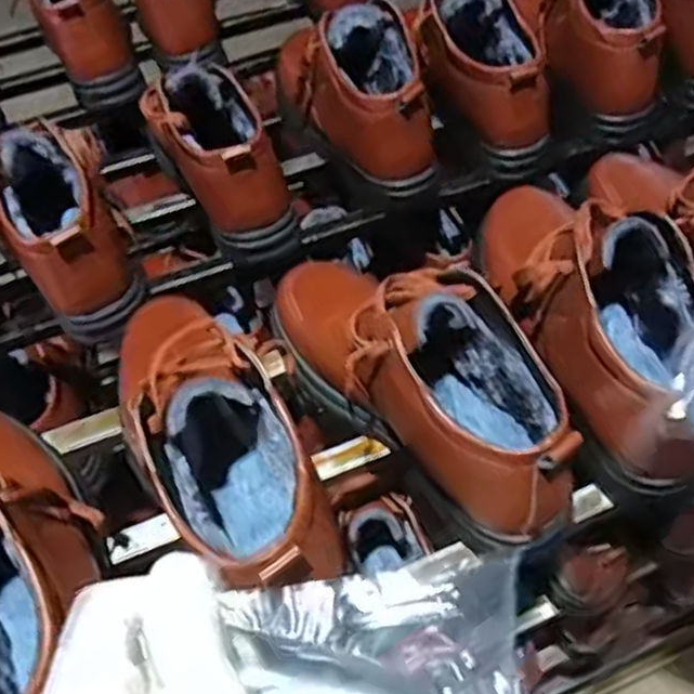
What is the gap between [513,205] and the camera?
645mm

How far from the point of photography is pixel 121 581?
0.313m

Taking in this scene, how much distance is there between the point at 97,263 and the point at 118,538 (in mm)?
249

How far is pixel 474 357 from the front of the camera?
0.517m

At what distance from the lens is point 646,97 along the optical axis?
0.818m

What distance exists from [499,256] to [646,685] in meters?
1.225

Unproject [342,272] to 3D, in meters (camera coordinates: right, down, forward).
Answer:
(-0.003, -0.058, 0.616)

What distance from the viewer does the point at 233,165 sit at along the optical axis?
0.707m

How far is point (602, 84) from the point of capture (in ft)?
2.739

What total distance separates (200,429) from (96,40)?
1.965ft

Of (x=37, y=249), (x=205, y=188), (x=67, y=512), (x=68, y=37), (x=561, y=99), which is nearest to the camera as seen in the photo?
(x=67, y=512)

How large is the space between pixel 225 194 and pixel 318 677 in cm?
49.6

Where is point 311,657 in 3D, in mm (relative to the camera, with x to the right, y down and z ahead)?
(-14, 128, 320)

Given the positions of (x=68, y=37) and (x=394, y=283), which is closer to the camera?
(x=394, y=283)

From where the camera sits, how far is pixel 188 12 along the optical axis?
0.950 metres

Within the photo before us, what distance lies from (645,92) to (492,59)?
167mm

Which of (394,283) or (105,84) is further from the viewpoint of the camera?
(105,84)

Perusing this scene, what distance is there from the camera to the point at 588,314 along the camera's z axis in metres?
0.476

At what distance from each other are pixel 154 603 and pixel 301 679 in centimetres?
6.9

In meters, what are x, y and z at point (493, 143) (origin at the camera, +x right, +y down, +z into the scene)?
(0.154, -0.213, 0.811)

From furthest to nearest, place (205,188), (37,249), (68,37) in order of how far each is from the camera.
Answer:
1. (68,37)
2. (205,188)
3. (37,249)

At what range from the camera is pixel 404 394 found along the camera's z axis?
1.561 ft

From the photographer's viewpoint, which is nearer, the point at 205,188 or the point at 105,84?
the point at 205,188
